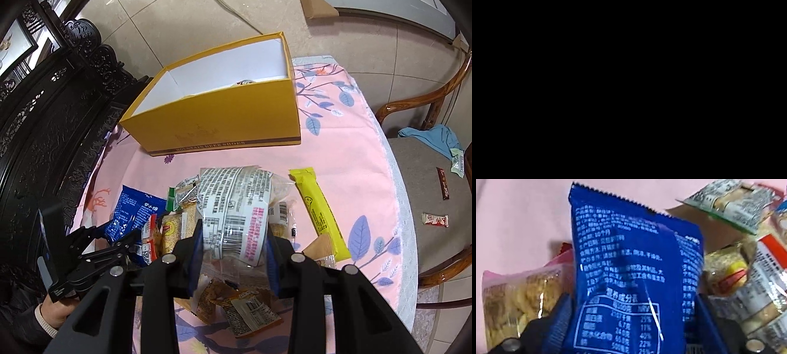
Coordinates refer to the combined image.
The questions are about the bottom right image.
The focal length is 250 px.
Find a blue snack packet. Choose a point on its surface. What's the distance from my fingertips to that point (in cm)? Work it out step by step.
Where the fingertips would meet: at (631, 298), depth ≈ 13.1 cm
Blue snack packet: at (633, 275), depth ≈ 10.8 cm
Ahead = object depth - fingertip depth = 10.8 - 13.1 = -2.3 cm
Right of the fingertips ≈ 0.1 cm
Down from the fingertips ≈ -1.6 cm
Total distance = √(ahead² + right² + down²) = √((-2.3)² + 0.1² + (-1.6)²) = 2.8 cm
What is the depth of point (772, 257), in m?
0.11
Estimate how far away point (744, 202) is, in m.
0.18
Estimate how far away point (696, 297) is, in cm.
11.2
